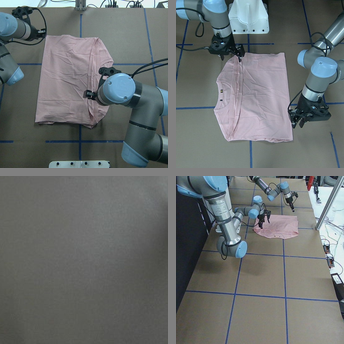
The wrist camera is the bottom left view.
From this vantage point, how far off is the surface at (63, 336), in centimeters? Around 24 cm.
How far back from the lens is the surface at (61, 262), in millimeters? I'd estimate 270 mm.
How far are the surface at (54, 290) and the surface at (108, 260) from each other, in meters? Roughly 0.06 m.
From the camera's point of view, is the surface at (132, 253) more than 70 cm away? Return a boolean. False
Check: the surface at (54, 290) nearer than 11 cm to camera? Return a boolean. False
